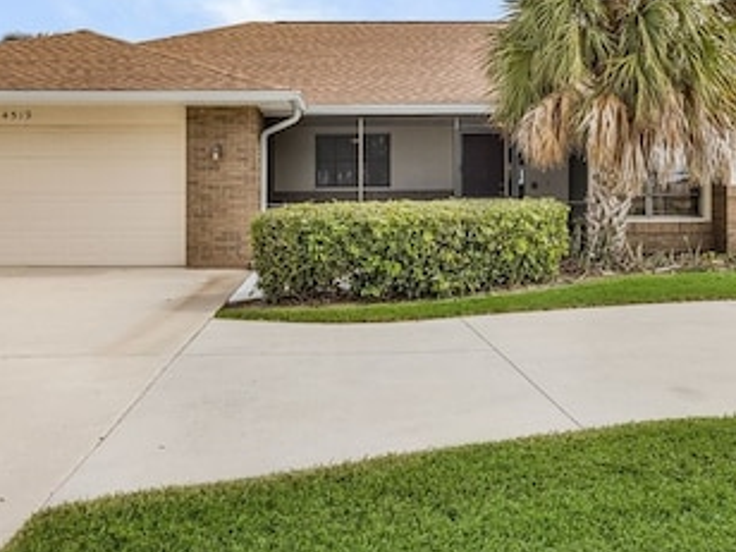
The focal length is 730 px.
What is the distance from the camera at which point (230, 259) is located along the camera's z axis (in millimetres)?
12450

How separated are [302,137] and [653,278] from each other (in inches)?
347

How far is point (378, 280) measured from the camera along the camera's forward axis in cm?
860

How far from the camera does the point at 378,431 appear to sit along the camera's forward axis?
4.09 metres

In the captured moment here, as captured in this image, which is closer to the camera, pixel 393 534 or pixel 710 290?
pixel 393 534

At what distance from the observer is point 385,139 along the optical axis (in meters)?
16.4

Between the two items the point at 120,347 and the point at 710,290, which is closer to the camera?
the point at 120,347

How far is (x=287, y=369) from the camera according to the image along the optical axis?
553 cm

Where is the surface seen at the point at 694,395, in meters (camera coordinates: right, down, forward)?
(2.10, 0.76, 4.72)

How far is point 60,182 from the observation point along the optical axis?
12584mm

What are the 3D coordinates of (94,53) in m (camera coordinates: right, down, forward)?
(-4.93, -4.01, 12.87)

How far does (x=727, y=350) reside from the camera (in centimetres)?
602

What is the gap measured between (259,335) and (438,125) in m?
10.6

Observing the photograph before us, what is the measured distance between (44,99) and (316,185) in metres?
6.13

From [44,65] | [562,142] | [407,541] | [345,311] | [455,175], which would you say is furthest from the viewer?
[455,175]

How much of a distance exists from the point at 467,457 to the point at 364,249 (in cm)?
505

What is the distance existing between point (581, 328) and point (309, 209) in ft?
11.4

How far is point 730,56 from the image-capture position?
1003 cm

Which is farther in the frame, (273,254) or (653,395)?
(273,254)

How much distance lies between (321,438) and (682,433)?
1926mm

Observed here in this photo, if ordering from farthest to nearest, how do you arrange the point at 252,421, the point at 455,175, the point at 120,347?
1. the point at 455,175
2. the point at 120,347
3. the point at 252,421

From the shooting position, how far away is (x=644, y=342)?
20.7ft

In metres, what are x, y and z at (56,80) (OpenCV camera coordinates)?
(-5.21, -3.28, 11.94)
